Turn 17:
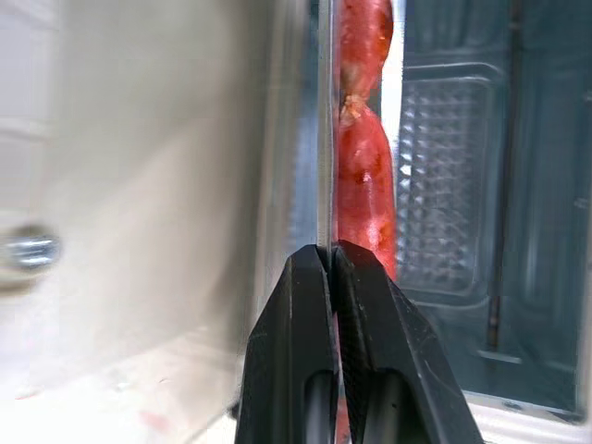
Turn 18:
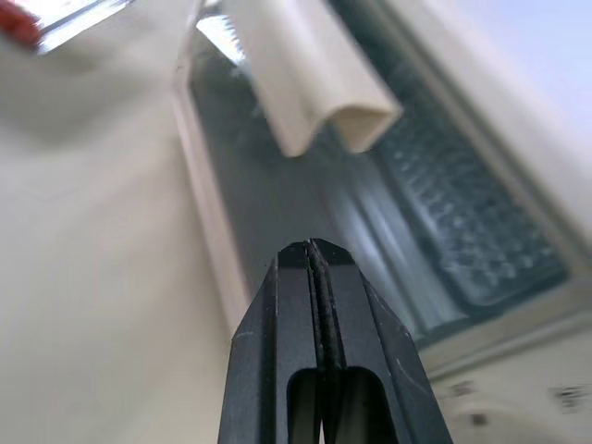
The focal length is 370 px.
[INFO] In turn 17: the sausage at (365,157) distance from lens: 10.3cm
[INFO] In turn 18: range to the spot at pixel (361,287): 7.3cm
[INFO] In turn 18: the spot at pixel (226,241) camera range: 21.9cm
